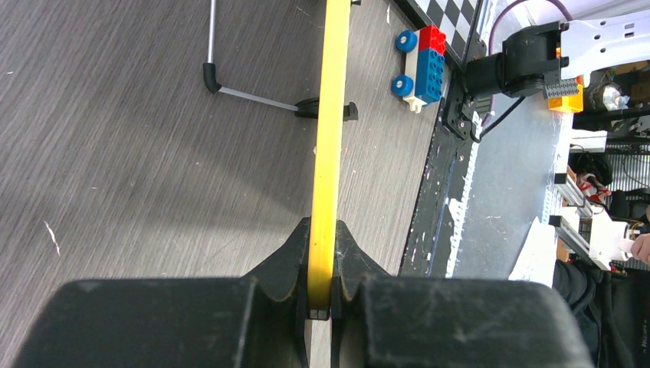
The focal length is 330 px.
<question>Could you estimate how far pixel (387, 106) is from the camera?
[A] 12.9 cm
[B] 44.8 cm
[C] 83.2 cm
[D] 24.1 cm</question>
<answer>B</answer>
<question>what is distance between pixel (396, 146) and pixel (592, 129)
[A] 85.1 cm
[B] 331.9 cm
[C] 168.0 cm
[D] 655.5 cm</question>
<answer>B</answer>
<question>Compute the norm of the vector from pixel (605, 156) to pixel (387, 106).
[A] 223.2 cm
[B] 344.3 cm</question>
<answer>B</answer>
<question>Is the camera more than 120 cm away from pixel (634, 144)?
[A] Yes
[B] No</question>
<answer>A</answer>
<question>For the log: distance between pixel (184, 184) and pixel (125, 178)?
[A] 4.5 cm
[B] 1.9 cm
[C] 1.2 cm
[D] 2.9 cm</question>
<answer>A</answer>
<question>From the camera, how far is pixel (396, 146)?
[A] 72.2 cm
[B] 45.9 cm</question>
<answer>B</answer>
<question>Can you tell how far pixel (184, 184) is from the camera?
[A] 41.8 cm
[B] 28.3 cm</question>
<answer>B</answer>
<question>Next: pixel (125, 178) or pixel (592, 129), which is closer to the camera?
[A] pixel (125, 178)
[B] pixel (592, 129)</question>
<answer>A</answer>
